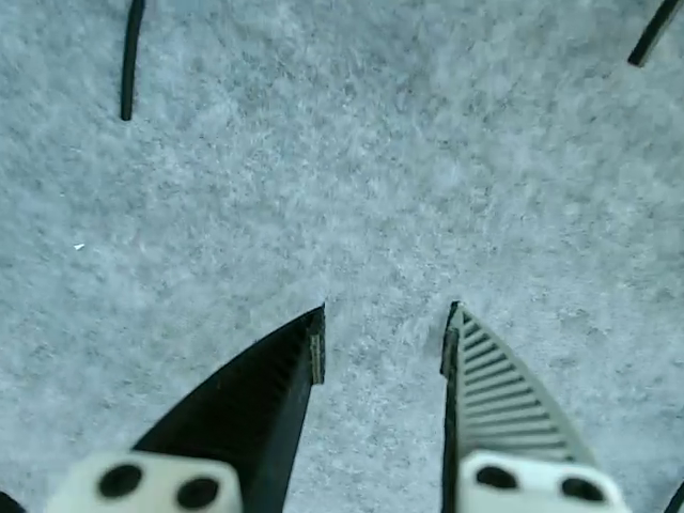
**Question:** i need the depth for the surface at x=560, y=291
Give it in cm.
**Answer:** around 16.7cm

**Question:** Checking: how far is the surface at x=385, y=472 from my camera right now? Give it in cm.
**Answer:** around 23.3cm

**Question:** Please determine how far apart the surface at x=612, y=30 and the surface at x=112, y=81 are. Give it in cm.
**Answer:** around 13.9cm

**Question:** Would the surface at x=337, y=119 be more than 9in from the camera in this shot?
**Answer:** no

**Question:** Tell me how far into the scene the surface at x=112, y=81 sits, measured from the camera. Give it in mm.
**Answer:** around 144mm

